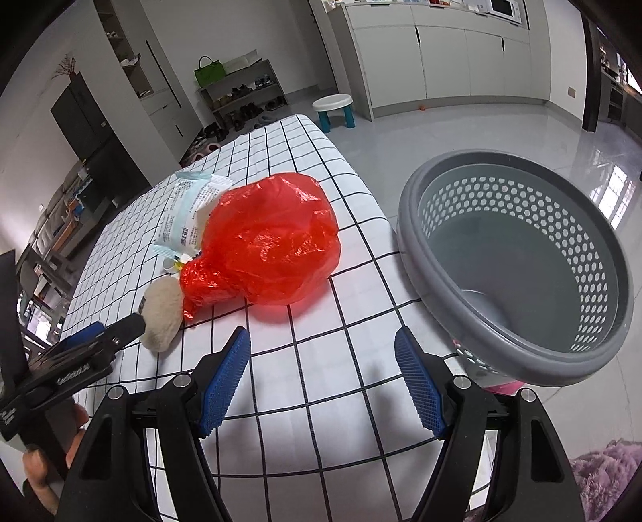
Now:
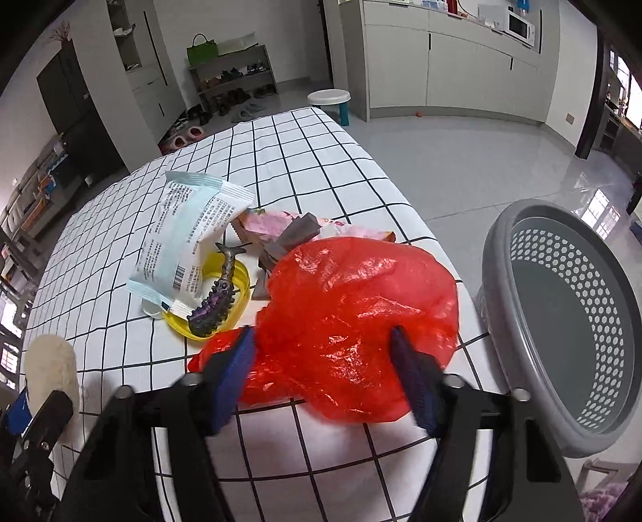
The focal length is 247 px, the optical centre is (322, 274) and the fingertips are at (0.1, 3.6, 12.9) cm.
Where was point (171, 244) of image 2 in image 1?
[179, 215]
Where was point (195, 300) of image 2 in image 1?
[195, 251]
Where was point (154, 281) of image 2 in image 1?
[169, 241]
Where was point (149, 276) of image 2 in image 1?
[166, 238]
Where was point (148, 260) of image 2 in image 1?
[165, 227]
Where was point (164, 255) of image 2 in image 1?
[175, 223]
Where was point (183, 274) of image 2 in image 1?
[187, 232]
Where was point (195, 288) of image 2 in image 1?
[195, 242]
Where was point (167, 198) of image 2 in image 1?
[177, 189]
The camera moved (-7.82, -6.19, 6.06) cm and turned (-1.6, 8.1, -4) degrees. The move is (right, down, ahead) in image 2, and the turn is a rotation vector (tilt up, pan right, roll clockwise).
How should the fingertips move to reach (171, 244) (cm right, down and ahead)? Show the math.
Same point in image 1: (179, 215)
Lens distortion: too large to triangulate
Estimated depth ≈ 14.7 cm
Right of the camera ≈ -10.4 cm
Down from the camera ≈ -2.1 cm
Offset = (right, down, depth) − fingertips = (-10.4, -2.1, 14.7) − (0.1, 3.6, 12.9) = (-10.5, -5.7, 1.8) cm
Between the fingers? no
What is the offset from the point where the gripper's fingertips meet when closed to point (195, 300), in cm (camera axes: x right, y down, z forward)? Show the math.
Same point in image 1: (195, 251)
Lens distortion: too large to triangulate
Estimated depth ≈ 16.2 cm
Right of the camera ≈ -9.2 cm
Down from the camera ≈ 1.9 cm
Offset = (right, down, depth) − fingertips = (-9.2, 1.9, 16.2) − (0.1, 3.6, 12.9) = (-9.3, -1.7, 3.3) cm
Between the fingers? no
